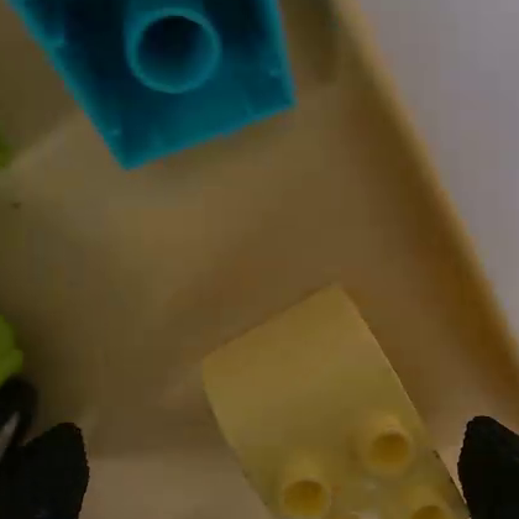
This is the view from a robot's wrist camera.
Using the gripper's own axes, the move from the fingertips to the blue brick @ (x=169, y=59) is 1.7 centimeters to the left, 6.9 centimeters up and 1.5 centimeters forward.
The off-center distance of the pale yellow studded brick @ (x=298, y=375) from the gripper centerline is 0.4 centimeters to the right.
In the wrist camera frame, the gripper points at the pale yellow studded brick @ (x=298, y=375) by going up.
